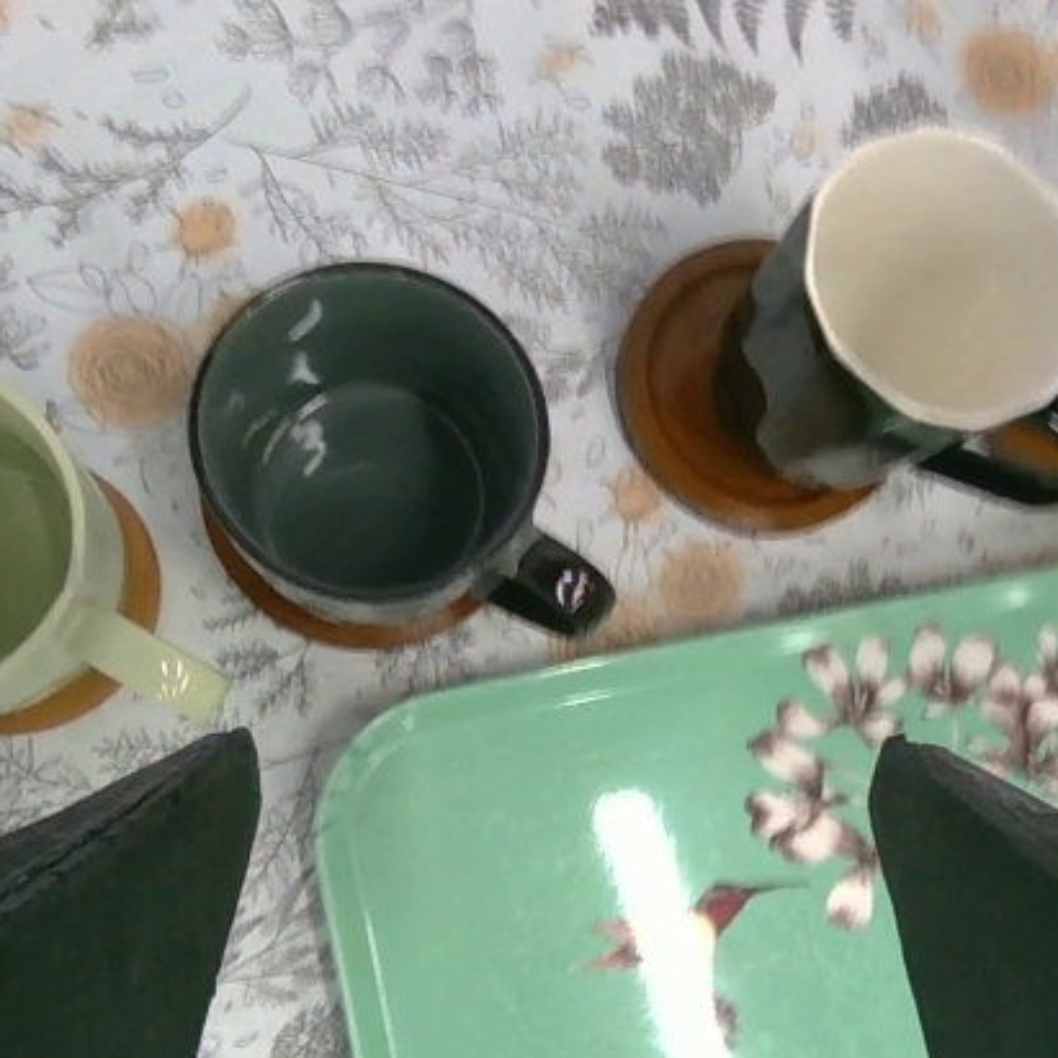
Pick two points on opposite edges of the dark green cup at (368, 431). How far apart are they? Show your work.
Physical span ≈ 9.3 cm
Endpoints: (312, 272), (432, 612)
Span in the image = √((432 − 312)² + (612 − 272)²) = 361 px
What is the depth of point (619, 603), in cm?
38.8
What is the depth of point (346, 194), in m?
0.39
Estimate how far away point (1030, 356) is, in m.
0.30
